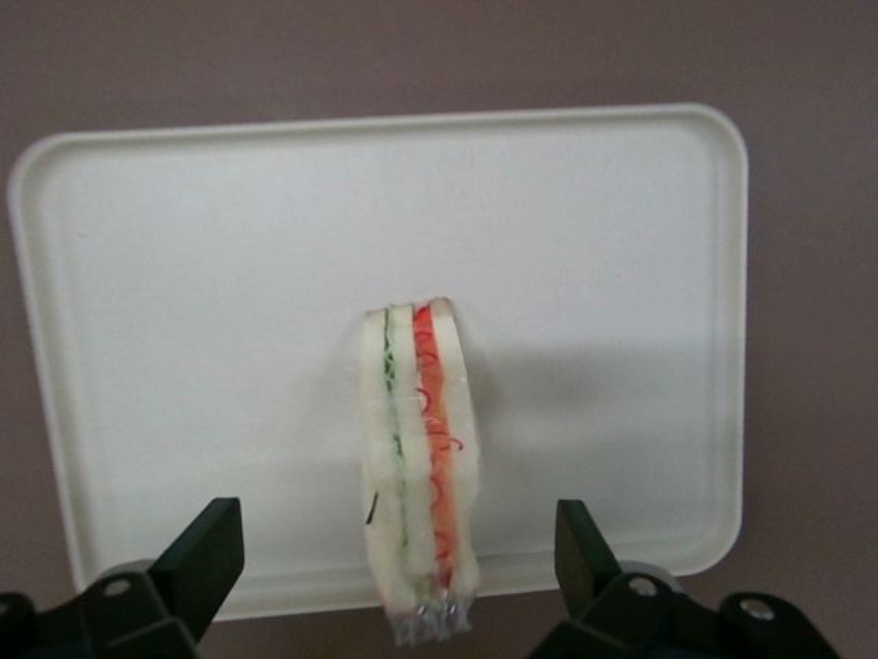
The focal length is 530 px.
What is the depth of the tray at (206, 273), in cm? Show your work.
Real size ≈ 39.0 cm
Opposite edges: (39, 382), (744, 347)
Size in the image = √((744 - 39)² + (382 - 347)²) = 706 px
Depth = focal length · real size / size in the image = 530 · 39.0 / 706 = 29.3 cm
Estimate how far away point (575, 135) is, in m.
0.28
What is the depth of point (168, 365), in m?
0.28
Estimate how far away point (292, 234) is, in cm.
28.1
